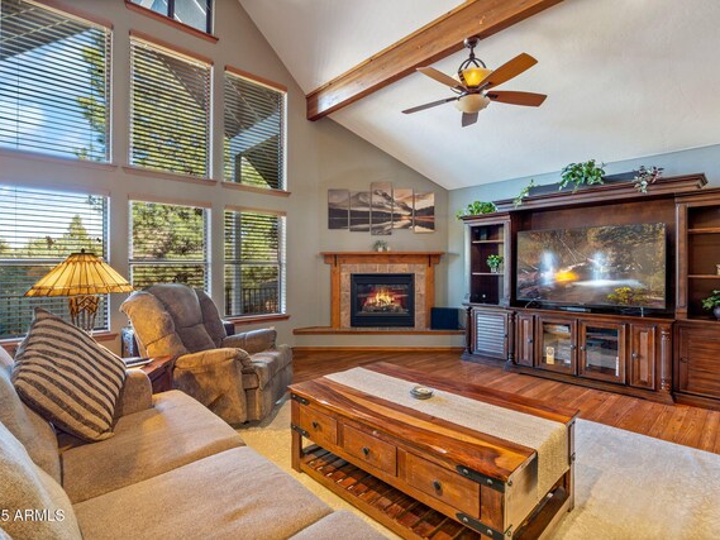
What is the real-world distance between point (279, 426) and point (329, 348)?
8.09ft

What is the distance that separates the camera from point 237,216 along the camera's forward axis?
15.5 feet

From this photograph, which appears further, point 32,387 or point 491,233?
point 491,233

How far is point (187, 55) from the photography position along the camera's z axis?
14.1 ft

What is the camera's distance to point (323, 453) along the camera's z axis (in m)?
2.31

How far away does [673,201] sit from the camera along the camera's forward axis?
3.57 meters

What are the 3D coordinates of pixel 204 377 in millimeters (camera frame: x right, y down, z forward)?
(-1155, 804, 2755)

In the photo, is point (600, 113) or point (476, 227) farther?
point (476, 227)

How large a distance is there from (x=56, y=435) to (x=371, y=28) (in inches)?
166

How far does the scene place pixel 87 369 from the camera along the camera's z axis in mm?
1732

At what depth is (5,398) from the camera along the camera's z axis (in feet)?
4.18

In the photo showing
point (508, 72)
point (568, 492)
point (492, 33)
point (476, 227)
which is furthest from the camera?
point (476, 227)

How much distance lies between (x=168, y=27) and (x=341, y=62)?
6.35 feet

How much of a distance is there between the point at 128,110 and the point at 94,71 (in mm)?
423

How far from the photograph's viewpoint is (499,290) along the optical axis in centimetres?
513

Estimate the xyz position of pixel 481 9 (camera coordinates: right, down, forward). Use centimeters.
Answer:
(104, -222, 302)

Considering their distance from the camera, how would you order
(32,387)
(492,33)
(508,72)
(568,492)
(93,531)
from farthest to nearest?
1. (492,33)
2. (508,72)
3. (568,492)
4. (32,387)
5. (93,531)

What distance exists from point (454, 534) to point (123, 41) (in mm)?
5087

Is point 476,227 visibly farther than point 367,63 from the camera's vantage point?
Yes

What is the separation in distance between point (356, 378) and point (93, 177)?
3317 mm

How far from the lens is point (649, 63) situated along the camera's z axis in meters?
2.93

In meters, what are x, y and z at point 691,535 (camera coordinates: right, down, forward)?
(1.55, 1.24, 1.60)

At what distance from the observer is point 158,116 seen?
4.12 metres
